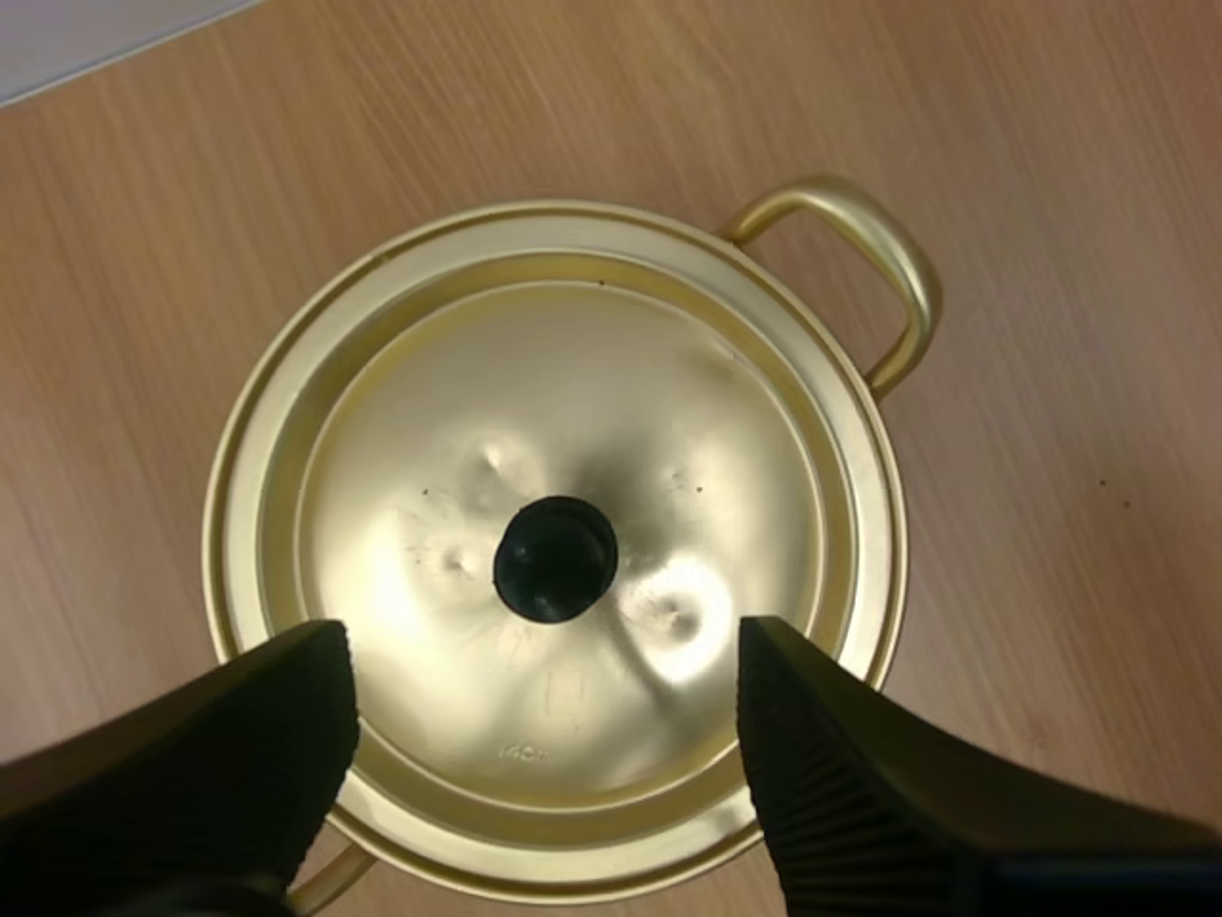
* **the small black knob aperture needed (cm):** 2.7
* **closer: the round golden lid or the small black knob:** small black knob
